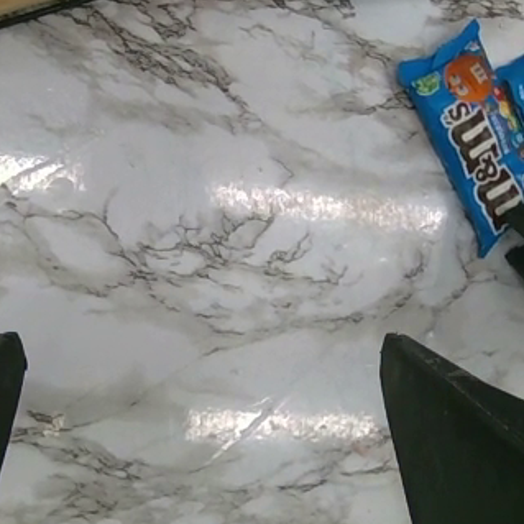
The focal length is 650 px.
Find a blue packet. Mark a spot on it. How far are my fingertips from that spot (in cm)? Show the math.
Where the fingertips would meet: at (198, 348), depth ≈ 14.9 cm
Blue packet: at (496, 173), depth ≈ 39.1 cm
Ahead = object depth - fingertip depth = 39.1 - 14.9 = 24.2 cm
Right of the fingertips ≈ 17.2 cm
Down from the fingertips ≈ -7.6 cm
Total distance = √(ahead² + right² + down²) = √(24.2² + 17.2² + (-7.6)²) = 30.6 cm
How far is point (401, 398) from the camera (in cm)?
13.5
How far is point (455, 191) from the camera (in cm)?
40.3
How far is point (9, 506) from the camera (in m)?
0.338
